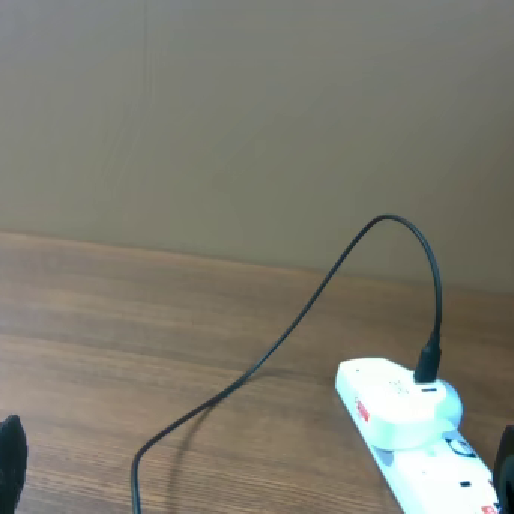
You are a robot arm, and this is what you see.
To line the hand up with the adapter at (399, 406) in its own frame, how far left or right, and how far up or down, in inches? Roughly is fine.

Go 3 in to the right and 5 in down.

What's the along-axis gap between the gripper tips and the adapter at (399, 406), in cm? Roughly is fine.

Roughly 18 cm ahead of the tips.

